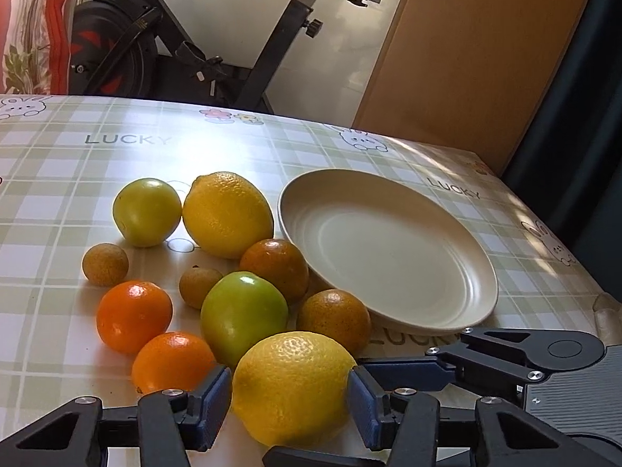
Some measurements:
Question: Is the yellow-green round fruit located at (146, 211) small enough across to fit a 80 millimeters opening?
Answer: yes

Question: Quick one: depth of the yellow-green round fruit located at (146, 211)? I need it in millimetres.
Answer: 237 millimeters

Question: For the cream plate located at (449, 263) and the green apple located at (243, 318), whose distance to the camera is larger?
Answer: the cream plate

